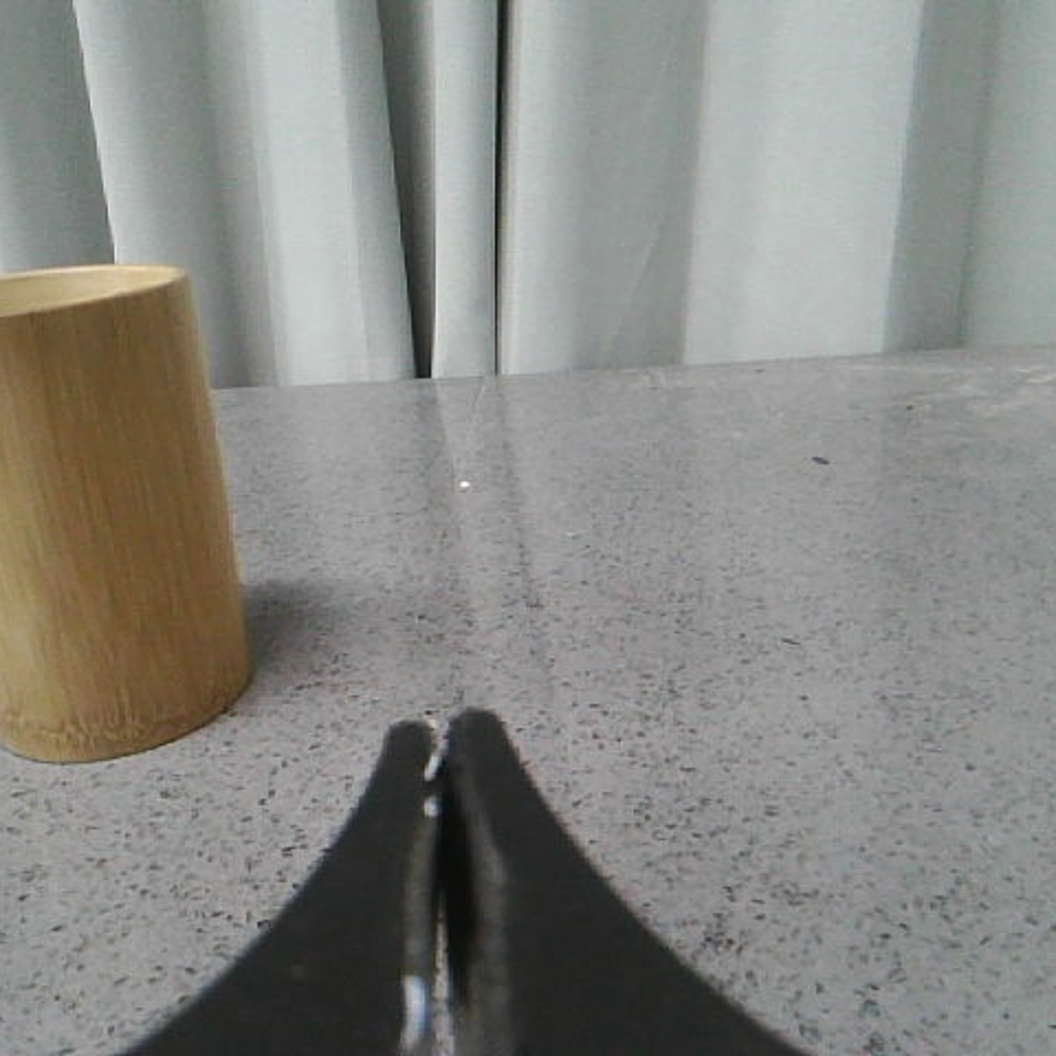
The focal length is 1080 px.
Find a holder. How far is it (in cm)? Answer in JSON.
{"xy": [71, 507], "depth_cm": 27.9}
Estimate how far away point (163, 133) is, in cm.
66.4
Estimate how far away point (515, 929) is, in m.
0.07
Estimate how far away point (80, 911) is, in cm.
25.2
